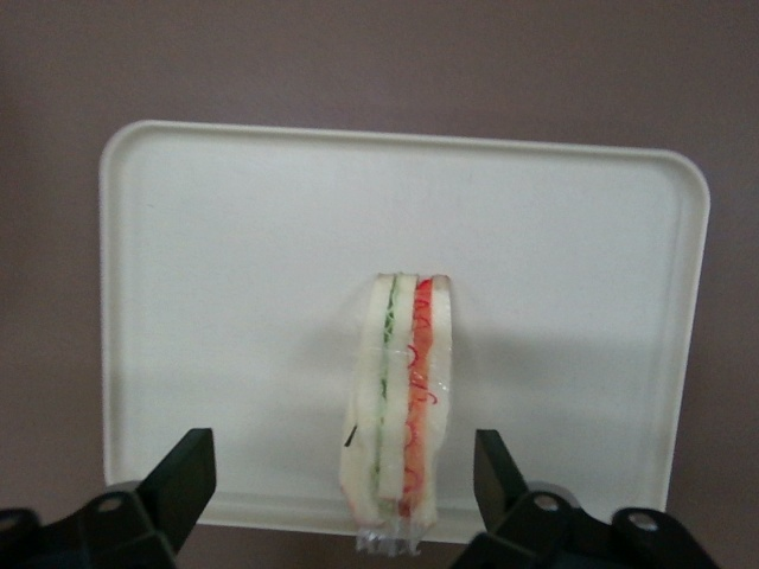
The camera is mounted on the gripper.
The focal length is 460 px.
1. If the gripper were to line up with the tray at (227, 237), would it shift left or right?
left
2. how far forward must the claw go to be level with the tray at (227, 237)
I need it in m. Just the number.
0.148
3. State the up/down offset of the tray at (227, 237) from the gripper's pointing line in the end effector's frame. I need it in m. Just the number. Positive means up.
0.063
